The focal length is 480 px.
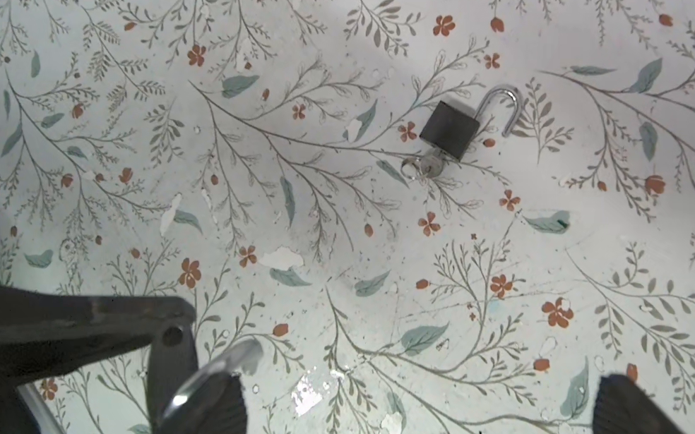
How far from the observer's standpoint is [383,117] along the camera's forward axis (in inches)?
13.19

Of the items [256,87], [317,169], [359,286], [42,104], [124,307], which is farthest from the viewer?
[42,104]

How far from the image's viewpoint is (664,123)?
266mm

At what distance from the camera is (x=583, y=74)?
0.941 ft

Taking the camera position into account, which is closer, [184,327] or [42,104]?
[184,327]

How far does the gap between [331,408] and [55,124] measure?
32.6cm

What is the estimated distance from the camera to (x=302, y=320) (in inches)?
13.35

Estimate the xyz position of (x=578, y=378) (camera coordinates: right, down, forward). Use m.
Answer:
(0.134, 0.086, 0.273)

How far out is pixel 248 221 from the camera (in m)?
0.363

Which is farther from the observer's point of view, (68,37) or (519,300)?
(68,37)

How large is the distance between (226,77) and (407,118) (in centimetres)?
15.6

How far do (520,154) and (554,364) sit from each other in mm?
120

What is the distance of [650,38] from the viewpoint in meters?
0.273

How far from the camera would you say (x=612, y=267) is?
0.890ft

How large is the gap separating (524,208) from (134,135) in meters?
0.312

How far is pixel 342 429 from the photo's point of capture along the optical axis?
1.053 feet

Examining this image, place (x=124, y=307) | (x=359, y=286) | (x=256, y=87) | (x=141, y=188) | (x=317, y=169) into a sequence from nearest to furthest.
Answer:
(x=124, y=307), (x=359, y=286), (x=317, y=169), (x=256, y=87), (x=141, y=188)

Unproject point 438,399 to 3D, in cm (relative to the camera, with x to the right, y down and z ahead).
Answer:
(5.7, 10.0, 30.1)

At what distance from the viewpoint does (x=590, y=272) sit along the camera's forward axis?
27.5 cm

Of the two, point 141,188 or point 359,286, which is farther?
point 141,188

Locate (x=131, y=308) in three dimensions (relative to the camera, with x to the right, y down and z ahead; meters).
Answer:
(-0.059, 0.022, 0.151)

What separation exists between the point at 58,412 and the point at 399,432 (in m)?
0.249

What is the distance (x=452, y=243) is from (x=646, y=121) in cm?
14.4
